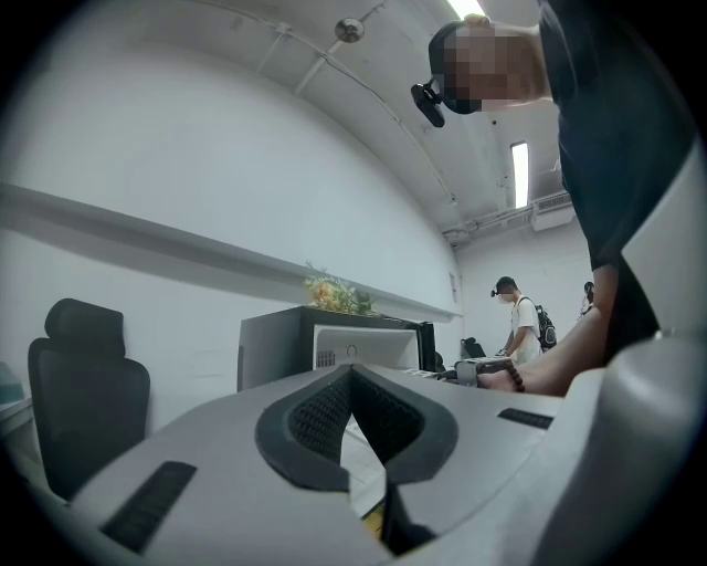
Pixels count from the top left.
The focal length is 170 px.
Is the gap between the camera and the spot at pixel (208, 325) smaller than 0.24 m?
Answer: no
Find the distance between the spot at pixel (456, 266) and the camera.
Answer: about 3.20 m
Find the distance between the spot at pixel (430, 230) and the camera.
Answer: about 2.42 m
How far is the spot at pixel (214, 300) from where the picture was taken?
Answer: about 0.59 m
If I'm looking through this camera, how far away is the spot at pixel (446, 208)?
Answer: about 2.40 m
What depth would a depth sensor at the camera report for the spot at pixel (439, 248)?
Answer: about 2.52 m
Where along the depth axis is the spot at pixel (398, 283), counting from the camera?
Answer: about 1.38 m
